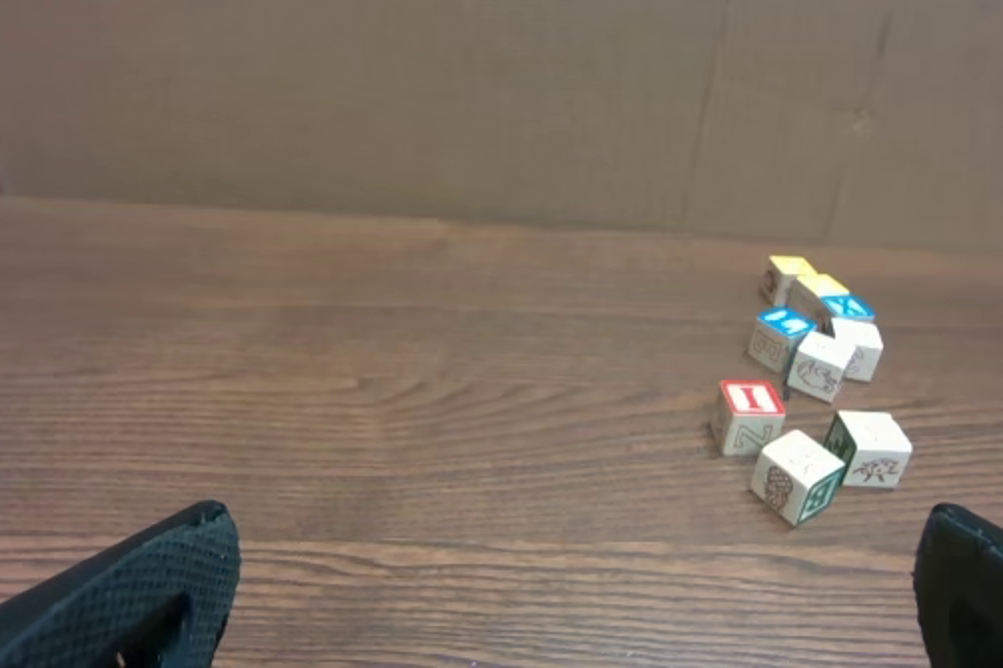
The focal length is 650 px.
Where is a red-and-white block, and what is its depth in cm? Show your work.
Position in the image: (750, 417)
Opposite edges: (748, 381), (748, 455)
Size in pixels = 455 - 381 = 74 px
Real size ~ 4.1 cm
Distance = focal length * real size / size in pixels = 650 * 4.1 / 74 = 36.0 cm
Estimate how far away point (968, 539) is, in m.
0.079
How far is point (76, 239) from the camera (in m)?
0.513
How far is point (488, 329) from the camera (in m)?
0.452
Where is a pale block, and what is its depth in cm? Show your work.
Position in the image: (826, 355)
Opposite edges: (808, 392), (830, 336)
Size in pixels = sqrt((830 - 808)**2 + (392 - 336)**2) = 60 px
Real size ~ 3.9 cm
Distance = focal length * real size / size in pixels = 650 * 3.9 / 60 = 42.2 cm
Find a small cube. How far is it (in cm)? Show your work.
Position in the image: (798, 471)
Opposite edges: (763, 449), (829, 503)
Size in pixels = sqrt((829 - 763)**2 + (503 - 449)**2) = 85 px
Real size ~ 4.4 cm
Distance = focal length * real size / size in pixels = 650 * 4.4 / 85 = 33.6 cm
